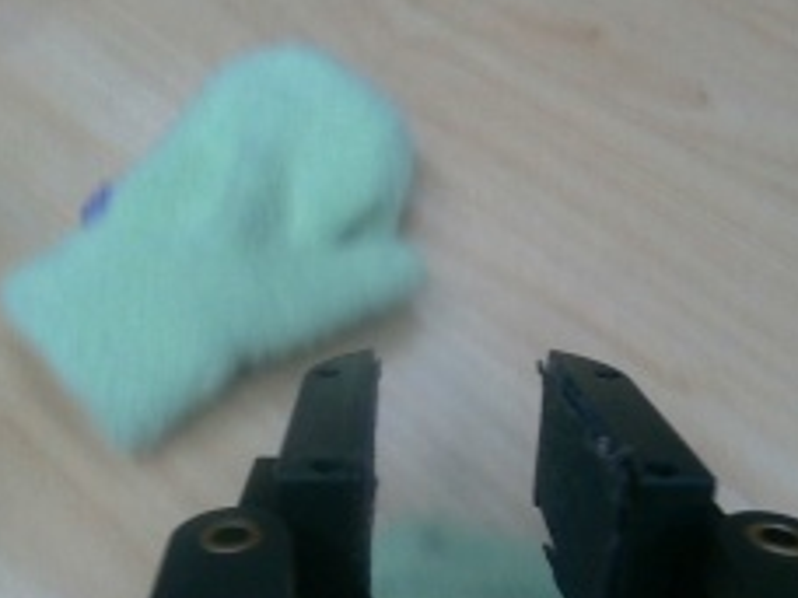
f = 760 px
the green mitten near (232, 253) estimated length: 11 centimetres
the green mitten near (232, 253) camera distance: 18 centimetres
